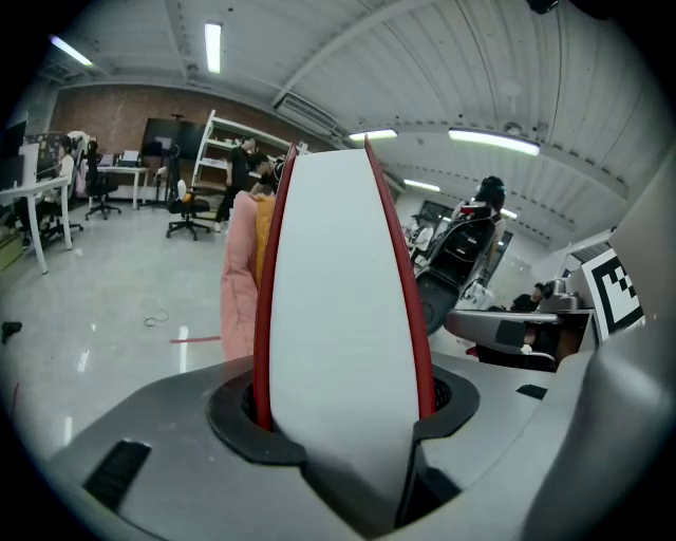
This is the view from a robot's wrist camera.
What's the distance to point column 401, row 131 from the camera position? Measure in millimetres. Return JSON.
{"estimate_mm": 2315}

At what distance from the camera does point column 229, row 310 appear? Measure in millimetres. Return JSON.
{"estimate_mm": 361}

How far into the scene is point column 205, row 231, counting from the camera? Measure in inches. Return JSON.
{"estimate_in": 74.9}

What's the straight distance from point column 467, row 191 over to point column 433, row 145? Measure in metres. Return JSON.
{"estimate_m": 2.006}

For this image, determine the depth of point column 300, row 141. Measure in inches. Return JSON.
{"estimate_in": 121.2}

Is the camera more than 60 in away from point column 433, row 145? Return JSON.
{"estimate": true}

